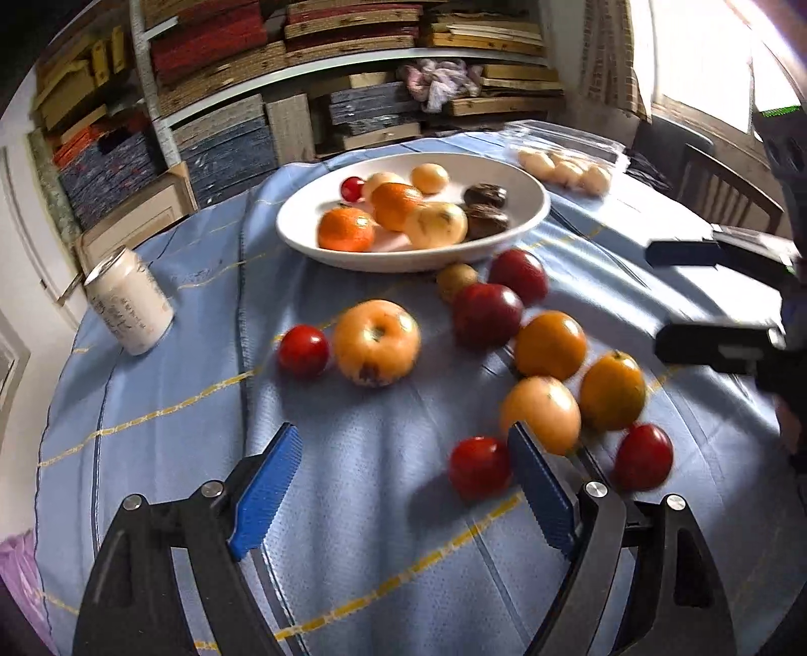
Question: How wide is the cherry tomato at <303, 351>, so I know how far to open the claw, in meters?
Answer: Around 0.029 m, I'd say.

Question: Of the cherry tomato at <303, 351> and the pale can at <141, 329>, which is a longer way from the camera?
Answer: Looks like the pale can.

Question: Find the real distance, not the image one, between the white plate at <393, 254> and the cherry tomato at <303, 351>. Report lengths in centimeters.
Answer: Just about 8.1 cm.

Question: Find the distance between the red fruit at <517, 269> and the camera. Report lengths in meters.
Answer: About 0.173 m.

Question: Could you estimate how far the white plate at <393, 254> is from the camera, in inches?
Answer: Maybe 7.4 in.

